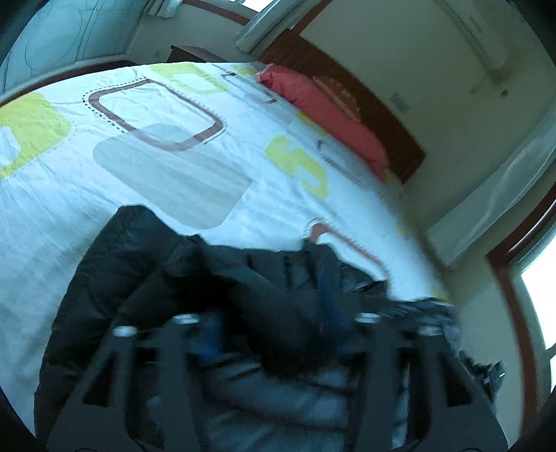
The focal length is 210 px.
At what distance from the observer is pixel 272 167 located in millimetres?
418

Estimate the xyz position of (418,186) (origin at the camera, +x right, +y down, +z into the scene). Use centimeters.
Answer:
(117.7, -33.8, 151.7)

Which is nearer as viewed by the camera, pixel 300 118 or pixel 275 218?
pixel 275 218

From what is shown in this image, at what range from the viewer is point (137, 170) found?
20.9 centimetres

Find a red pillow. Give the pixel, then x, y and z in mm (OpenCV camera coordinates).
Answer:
[323,108], at (236, -614, 983)

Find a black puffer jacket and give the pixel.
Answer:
(146, 278)

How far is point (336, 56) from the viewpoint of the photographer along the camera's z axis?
125.0 cm

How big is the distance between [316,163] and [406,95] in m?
1.501

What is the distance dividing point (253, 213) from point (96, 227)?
8.21 inches

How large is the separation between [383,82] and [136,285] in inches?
75.93

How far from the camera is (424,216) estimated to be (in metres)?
1.336

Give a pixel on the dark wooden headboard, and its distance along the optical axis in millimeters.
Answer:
(382, 115), 1422 millimeters

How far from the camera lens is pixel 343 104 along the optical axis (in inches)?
40.36

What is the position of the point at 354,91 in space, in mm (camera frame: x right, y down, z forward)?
(592, -1042, 1360)

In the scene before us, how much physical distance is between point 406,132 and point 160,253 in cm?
194.0

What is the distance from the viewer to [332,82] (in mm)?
1026

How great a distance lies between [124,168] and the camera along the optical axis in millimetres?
195

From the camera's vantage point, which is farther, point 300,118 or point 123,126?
point 300,118

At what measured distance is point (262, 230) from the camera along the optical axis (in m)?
0.298

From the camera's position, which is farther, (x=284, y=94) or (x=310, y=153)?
(x=284, y=94)
